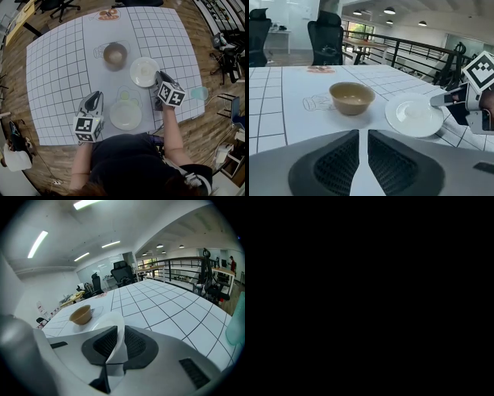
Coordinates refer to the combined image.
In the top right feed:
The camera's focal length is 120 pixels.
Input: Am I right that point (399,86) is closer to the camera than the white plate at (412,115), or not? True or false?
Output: false
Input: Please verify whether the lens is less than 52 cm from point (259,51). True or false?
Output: false
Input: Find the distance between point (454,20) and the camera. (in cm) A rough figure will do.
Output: It's 364 cm away.
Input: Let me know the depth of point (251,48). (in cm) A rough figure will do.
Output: I'd say 110 cm.
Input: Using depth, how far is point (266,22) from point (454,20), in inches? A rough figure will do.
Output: Looks like 225 in.
